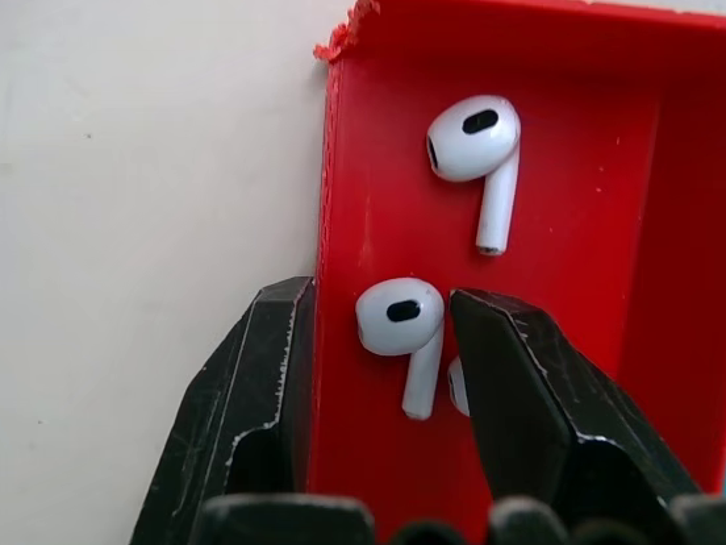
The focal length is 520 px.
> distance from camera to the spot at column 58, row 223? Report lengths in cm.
roughly 10.0 centimeters
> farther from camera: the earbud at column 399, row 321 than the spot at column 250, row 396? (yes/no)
yes
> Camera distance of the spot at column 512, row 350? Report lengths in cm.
roughly 8.0 centimeters
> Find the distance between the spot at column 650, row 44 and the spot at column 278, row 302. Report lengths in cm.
roughly 7.5 centimeters
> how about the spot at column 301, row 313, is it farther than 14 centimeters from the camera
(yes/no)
no
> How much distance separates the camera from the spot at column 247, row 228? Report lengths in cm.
roughly 10.4 centimeters
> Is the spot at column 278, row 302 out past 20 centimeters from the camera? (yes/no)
no
